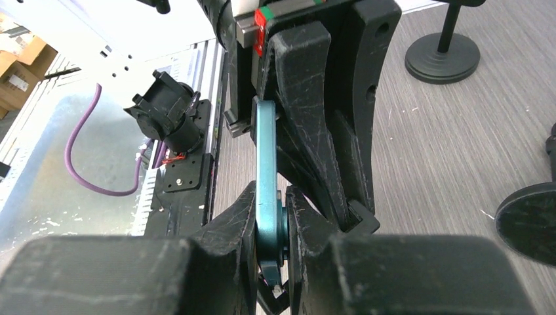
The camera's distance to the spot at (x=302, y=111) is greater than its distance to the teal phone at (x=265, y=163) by 26 mm.
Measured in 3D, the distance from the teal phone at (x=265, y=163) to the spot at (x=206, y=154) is 423 mm.
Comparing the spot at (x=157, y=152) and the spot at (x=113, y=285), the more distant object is the spot at (x=157, y=152).
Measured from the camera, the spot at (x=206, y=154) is 507 mm away.
